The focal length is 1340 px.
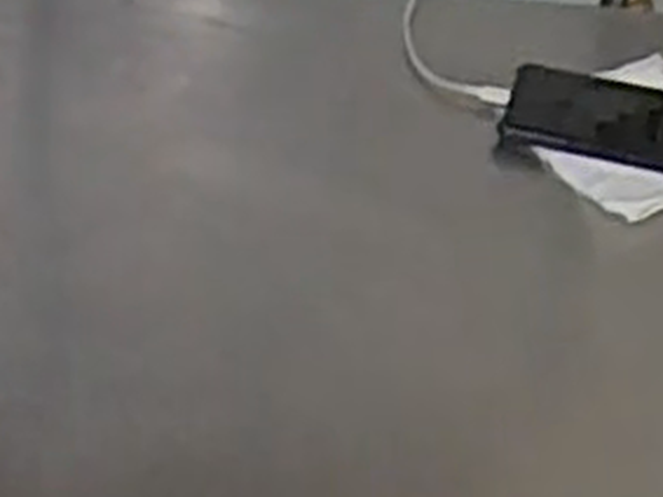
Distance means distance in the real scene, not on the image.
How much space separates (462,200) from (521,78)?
10.1cm

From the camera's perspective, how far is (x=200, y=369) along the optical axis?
2.499 feet

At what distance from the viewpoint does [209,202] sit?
0.800 m

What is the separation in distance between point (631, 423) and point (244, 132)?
0.924 ft

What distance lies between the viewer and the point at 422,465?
0.706 m

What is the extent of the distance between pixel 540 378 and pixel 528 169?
0.439 ft

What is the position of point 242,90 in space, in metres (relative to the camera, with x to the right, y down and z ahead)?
(-0.056, -0.100, 0.848)

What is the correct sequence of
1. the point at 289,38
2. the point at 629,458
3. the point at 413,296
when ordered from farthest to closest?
the point at 289,38, the point at 413,296, the point at 629,458

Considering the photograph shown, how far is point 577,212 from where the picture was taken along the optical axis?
772 mm

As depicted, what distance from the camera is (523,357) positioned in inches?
28.96

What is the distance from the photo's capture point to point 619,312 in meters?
0.741

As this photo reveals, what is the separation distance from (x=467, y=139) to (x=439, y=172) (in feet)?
0.113

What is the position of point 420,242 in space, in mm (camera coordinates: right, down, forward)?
(50, -3, 770)

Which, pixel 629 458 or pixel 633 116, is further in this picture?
pixel 633 116

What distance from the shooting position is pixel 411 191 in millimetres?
781

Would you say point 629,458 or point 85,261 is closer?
point 629,458

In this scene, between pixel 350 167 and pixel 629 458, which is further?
pixel 350 167

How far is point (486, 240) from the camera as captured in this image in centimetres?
76.9

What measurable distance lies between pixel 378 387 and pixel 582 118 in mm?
209

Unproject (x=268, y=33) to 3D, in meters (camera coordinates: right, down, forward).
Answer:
(-0.042, -0.142, 0.891)

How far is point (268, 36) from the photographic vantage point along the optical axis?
2.924ft

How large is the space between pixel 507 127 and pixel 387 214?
95 millimetres

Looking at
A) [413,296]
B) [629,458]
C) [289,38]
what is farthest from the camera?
[289,38]
